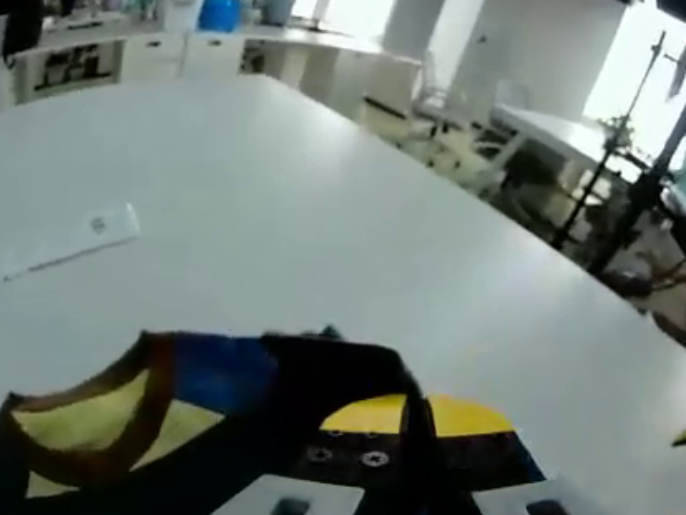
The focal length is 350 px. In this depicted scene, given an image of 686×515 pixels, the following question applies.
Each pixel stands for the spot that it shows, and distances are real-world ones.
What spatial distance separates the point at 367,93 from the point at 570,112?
2390 millimetres

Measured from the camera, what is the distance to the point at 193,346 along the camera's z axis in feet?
0.66

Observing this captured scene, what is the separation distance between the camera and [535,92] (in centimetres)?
341.4

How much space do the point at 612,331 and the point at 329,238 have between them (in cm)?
32.1

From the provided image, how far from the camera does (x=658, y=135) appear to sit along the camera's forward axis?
7.137ft

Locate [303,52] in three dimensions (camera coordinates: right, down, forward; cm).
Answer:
(-40.2, -167.1, 256.4)

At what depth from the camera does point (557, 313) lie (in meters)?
0.31

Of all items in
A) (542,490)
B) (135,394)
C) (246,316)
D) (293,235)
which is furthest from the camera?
(293,235)

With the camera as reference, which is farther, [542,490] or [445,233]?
[445,233]

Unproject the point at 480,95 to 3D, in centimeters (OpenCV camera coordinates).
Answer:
(168.3, -208.5, 391.2)

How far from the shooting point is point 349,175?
0.45 meters

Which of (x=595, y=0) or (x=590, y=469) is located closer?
(x=590, y=469)

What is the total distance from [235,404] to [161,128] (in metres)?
0.44

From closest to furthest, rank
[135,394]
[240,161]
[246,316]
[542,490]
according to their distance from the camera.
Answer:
[542,490] < [135,394] < [246,316] < [240,161]

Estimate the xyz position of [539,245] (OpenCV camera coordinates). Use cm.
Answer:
(25.8, -1.6, 41.7)

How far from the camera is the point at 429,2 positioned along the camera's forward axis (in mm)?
3015

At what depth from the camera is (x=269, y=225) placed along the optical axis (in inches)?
12.95

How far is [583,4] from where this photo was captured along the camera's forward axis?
8.425ft

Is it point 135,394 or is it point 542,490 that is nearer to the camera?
point 542,490

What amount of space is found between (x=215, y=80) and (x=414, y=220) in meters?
0.63

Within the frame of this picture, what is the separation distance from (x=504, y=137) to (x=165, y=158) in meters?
2.06

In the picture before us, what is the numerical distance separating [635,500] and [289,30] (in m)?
3.56

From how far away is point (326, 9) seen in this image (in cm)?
448.4
